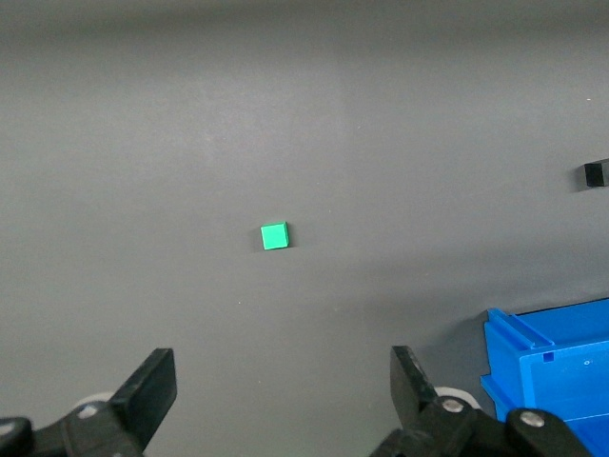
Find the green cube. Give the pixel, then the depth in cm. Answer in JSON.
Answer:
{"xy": [274, 236], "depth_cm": 57.5}

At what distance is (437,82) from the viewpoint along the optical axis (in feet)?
1.81

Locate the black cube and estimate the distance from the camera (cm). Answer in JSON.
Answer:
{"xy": [594, 173], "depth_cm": 55.6}

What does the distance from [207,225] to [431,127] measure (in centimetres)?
38.2

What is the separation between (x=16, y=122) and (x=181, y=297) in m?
0.38

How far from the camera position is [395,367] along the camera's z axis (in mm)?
141

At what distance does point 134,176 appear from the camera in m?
0.58

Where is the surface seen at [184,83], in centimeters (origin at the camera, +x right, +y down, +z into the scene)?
(-18.9, -22.9, 56.3)

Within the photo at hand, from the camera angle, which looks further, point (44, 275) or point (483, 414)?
point (44, 275)

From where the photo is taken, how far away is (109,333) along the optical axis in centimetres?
62.4

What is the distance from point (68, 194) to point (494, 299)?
0.71m

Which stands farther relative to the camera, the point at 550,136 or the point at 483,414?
the point at 550,136

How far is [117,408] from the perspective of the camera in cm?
11.3

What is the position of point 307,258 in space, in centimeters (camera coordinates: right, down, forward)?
(0.1, 4.2, 59.6)

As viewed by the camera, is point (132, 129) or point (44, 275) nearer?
point (132, 129)

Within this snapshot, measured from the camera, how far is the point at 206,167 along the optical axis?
0.58 m

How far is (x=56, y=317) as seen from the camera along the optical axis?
0.62m

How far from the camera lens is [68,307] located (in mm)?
619

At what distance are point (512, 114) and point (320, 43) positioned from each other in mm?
311
